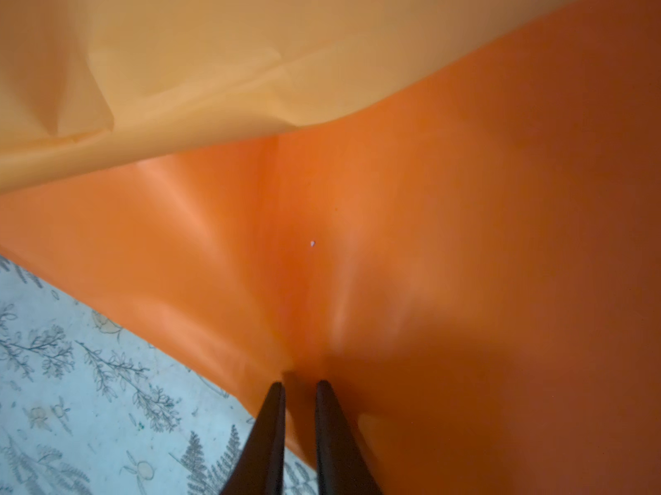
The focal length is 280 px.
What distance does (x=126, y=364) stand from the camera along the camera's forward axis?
4.40 inches

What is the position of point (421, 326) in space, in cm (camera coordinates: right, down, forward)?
(2.9, 2.5, 9.7)

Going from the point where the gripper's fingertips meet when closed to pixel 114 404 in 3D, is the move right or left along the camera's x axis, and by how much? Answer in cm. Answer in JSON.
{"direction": "left", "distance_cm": 8.4}

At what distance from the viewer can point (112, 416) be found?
11.5 centimetres

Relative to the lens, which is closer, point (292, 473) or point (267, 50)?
point (267, 50)

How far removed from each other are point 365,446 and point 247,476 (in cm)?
5.6

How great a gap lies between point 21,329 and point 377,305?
16.9 cm

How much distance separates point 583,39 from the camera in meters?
0.079

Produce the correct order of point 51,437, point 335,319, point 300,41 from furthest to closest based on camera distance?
point 51,437
point 335,319
point 300,41

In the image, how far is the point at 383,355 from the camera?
0.100m

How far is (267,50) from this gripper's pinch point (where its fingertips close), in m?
0.106

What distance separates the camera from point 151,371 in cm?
11.0

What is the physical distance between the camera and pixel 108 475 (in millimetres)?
118

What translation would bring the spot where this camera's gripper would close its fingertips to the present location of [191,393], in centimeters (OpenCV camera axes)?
(-4.5, 0.7, 1.3)

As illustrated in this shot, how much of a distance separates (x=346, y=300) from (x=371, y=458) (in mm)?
53

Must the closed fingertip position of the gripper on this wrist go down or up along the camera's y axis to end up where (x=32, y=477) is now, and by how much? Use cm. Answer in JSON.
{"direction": "down", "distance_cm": 6.1}

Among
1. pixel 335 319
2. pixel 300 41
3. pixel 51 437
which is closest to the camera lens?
pixel 300 41

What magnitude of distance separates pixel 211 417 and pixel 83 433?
7.1cm

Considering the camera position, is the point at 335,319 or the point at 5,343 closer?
the point at 335,319

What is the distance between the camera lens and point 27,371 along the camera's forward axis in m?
0.122

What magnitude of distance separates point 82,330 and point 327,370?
111 millimetres

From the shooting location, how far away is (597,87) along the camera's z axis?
81 millimetres

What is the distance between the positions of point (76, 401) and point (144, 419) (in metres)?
0.039

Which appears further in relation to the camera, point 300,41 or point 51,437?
point 51,437

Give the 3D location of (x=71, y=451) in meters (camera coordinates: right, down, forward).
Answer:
(-0.123, 0.091, 0.121)

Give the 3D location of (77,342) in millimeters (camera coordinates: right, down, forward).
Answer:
(-115, 40, 115)

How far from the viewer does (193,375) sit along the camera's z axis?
0.350 feet
